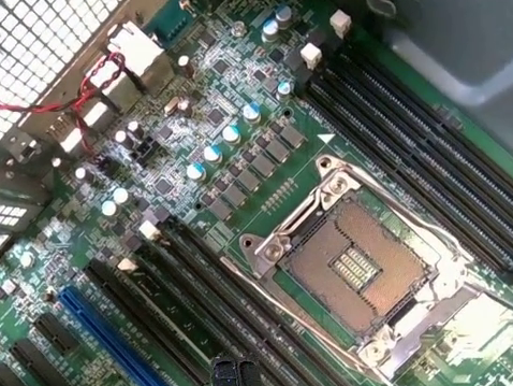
When adding a border on one side to centre the empty processor socket, which side is left without a border, left or right? Answer in JSON. -> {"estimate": "left"}
Sliding the empty processor socket straight sideways out of the frame, which way is the shorter trip, right or left? Answer in JSON. -> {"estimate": "right"}
